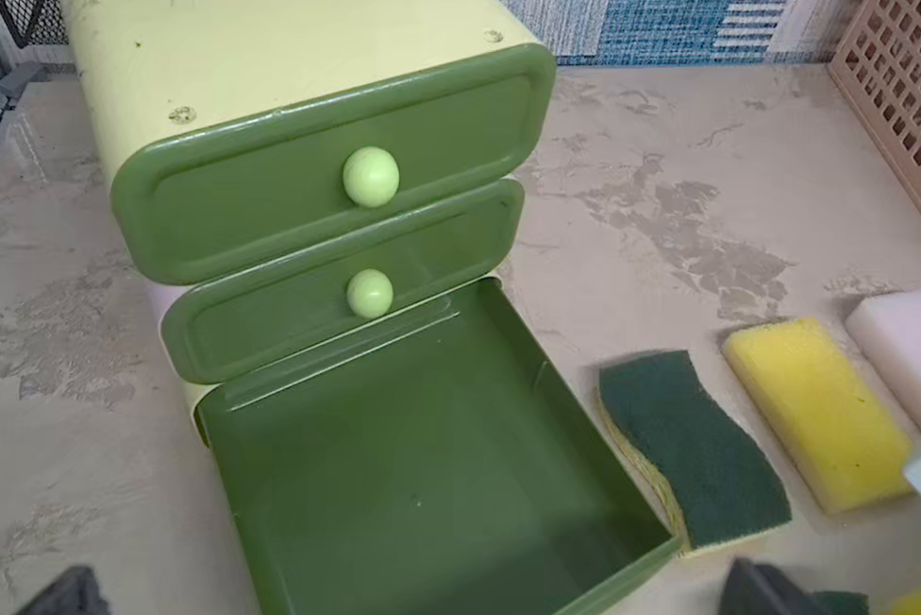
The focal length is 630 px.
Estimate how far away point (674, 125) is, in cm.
62.3
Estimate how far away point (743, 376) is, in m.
0.436
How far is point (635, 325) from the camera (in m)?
0.464
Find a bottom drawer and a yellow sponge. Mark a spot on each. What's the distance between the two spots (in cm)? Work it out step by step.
Bottom drawer: at (443, 518), depth ≈ 36.4 cm
Yellow sponge: at (845, 442), depth ≈ 38.8 cm
Difference across the image ≈ 25.0 cm
Depth difference = 38.8 − 36.4 = 2.4 cm
Distance = √(difference across the image² + depth difference²) = √(25.0² + 2.4²) = 25.1 cm
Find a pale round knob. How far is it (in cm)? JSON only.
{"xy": [368, 175], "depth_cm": 27.2}
